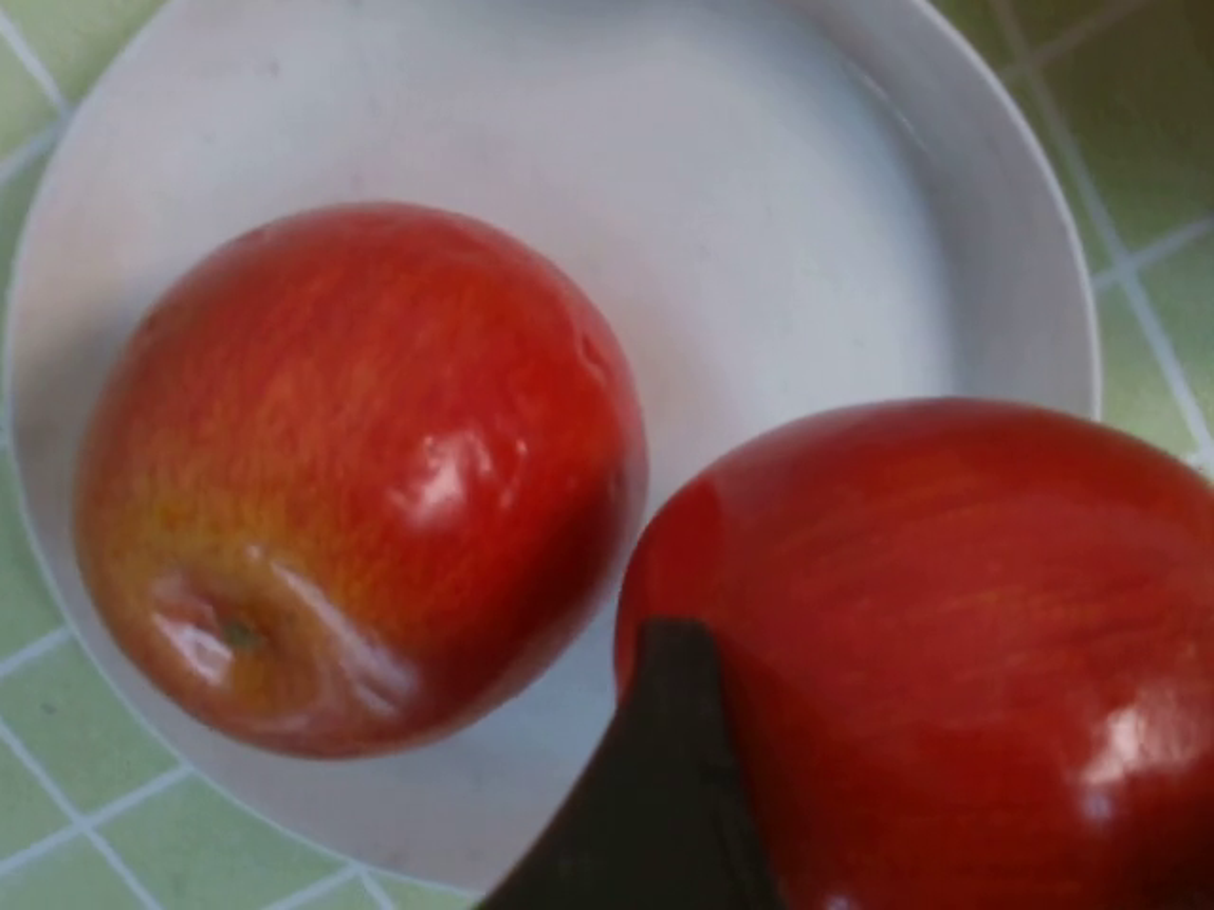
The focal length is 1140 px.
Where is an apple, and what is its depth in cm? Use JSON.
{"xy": [361, 474], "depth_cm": 14.3}
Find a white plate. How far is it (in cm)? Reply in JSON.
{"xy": [807, 209], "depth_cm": 20.1}
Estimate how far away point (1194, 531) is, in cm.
10.0
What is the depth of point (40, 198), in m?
0.204
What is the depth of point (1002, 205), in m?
0.190
